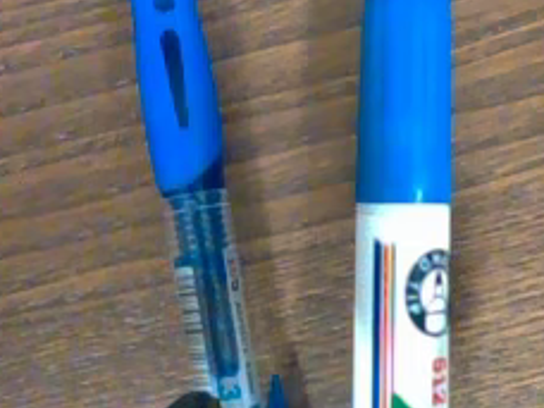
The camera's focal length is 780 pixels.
Operator: What distance separates the point at (325, 153) from the camera? Use a full sentence.
Robot: From where the picture was taken, the point at (325, 153) is about 13.5 centimeters away.
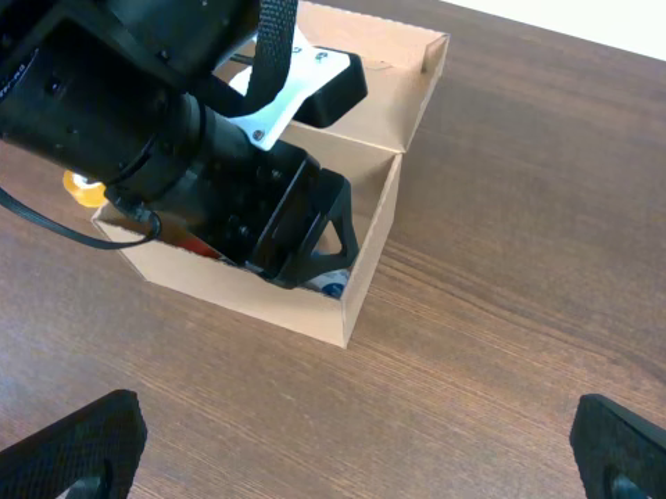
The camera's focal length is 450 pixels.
Operator: What distance separates the point at (440, 241) from the camera? Use a full sentence.
Robot: From where the picture was taken, the point at (440, 241) is about 42.2 centimeters away.
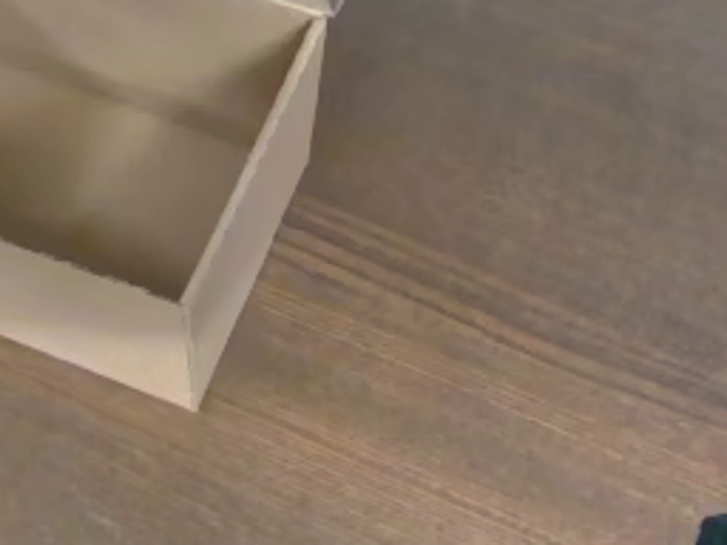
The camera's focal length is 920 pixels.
Operator: What distance separates the point at (242, 285) from the camera? Use a full sentence.
Robot: From where the picture was taken, the point at (242, 285) is about 37.6 centimeters away.
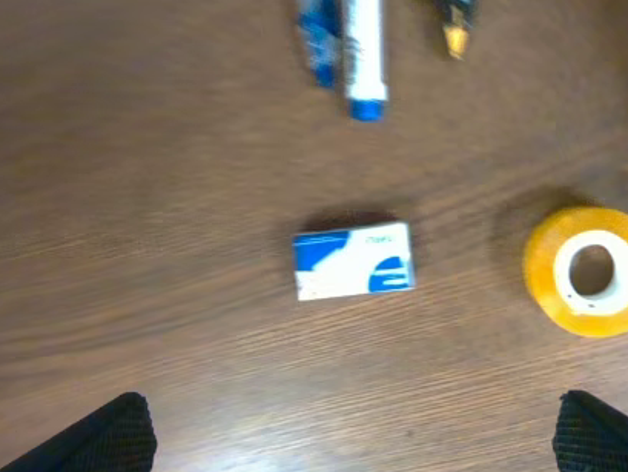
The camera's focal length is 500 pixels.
Operator: What distance separates the point at (562, 159) from the camera? Use a full sentence.
Robot: From where the picture was taken, the point at (562, 159) is about 21.9 centimeters away.
